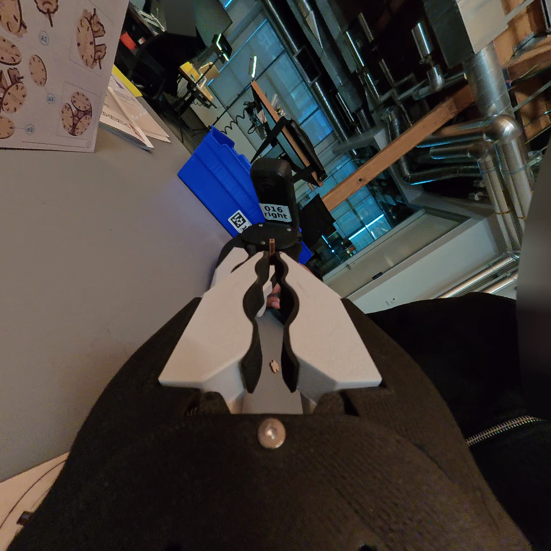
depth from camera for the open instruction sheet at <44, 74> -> 164 mm
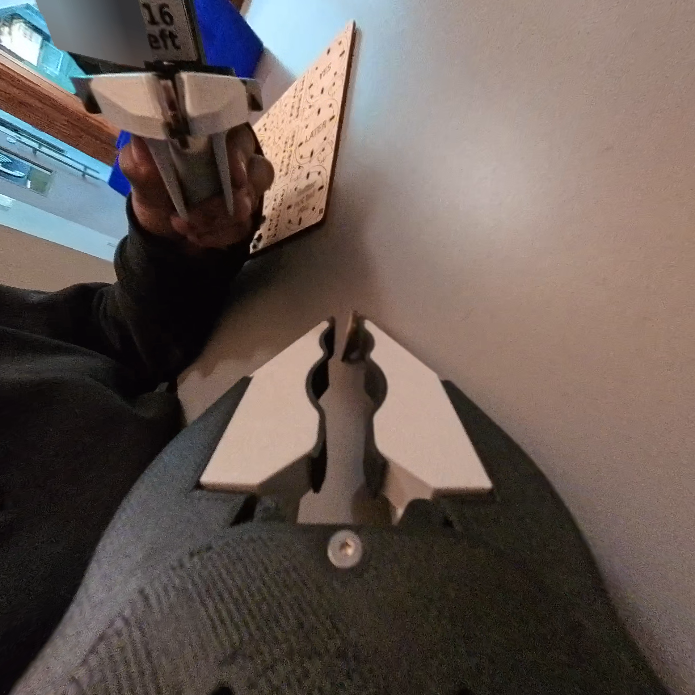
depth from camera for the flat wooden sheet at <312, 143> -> 243 mm
